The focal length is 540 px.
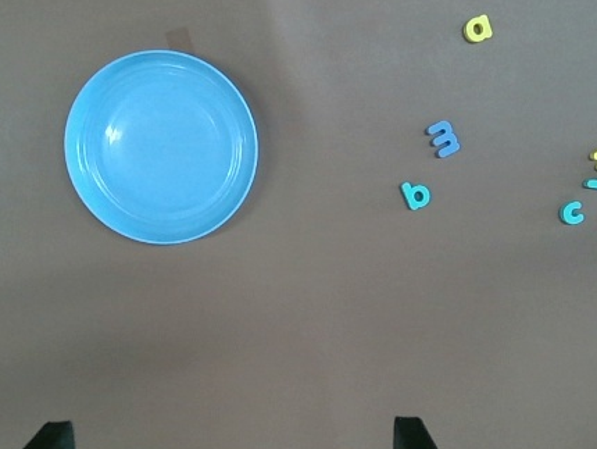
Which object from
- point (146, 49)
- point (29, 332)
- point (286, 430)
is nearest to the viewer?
point (146, 49)

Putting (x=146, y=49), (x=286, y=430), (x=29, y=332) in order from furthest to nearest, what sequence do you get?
(x=286, y=430) → (x=29, y=332) → (x=146, y=49)

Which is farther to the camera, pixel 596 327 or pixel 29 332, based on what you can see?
pixel 596 327

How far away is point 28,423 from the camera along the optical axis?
605 millimetres

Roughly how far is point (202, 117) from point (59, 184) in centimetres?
17.1

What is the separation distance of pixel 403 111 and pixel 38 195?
1.322 ft

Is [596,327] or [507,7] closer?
[507,7]

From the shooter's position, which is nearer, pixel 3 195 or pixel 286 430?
pixel 3 195

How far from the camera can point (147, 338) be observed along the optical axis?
600mm

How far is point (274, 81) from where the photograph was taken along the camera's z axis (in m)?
0.566

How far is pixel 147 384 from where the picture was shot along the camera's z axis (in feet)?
1.995

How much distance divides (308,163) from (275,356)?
0.728 ft

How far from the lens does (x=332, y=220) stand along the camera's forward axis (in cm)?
59.4

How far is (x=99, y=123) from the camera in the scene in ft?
1.807

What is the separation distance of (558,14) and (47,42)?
535mm

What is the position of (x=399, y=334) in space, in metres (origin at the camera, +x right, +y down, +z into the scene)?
(0.114, 0.125, 0.620)

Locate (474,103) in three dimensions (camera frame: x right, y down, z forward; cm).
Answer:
(18.7, -12.9, 58.5)

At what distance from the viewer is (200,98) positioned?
55.7 centimetres

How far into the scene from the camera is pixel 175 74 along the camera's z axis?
0.550 metres

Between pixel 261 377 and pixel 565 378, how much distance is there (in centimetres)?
35.7

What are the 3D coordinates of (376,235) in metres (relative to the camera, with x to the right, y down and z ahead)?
(0.086, 0.012, 0.600)

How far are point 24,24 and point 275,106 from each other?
0.273 m

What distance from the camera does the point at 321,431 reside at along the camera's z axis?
0.632m
